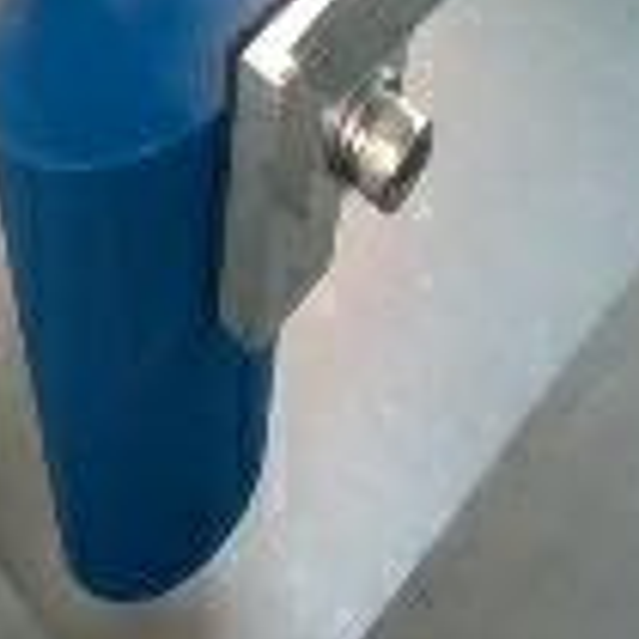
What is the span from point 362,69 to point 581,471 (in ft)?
0.48

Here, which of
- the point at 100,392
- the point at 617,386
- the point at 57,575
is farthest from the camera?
the point at 617,386

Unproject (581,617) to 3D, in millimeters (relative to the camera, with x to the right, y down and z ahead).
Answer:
(52, 46, 205)

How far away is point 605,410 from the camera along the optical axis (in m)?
0.26

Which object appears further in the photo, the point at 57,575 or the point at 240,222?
the point at 57,575

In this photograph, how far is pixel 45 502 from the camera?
0.25m

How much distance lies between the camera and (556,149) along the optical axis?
13.24 inches

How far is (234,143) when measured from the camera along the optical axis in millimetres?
117

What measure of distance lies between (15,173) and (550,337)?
0.21 meters

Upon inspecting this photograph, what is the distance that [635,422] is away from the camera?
0.25 m

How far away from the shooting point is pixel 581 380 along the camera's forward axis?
10.90 inches

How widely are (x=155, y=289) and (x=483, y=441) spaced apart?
0.17 m

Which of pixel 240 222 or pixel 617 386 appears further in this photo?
pixel 617 386

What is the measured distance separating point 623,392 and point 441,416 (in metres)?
0.05

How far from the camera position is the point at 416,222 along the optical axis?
315mm

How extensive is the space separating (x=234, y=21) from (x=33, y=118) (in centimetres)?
2.8

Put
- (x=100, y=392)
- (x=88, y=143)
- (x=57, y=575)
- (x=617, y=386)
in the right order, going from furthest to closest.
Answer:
(x=617, y=386), (x=57, y=575), (x=100, y=392), (x=88, y=143)

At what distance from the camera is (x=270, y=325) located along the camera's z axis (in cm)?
13.4

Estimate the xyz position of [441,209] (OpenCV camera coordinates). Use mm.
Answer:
(37, -26, 318)

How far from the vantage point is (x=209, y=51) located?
119 mm

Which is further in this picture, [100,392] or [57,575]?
[57,575]

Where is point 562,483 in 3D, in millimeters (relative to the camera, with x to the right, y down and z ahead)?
(57, 30, 244)
